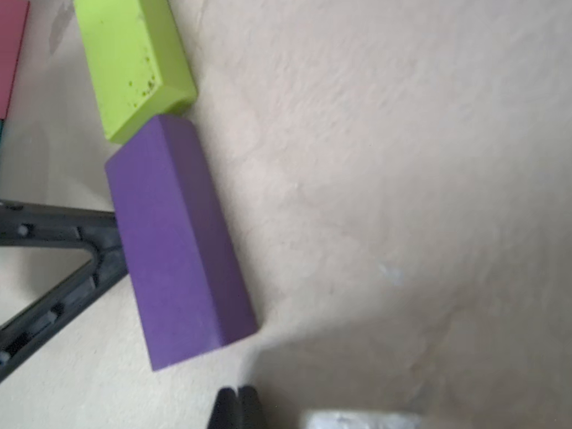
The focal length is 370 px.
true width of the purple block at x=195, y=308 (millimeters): 31
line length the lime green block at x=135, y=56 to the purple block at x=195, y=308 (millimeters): 69
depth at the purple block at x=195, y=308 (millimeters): 92
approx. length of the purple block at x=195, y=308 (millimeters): 59
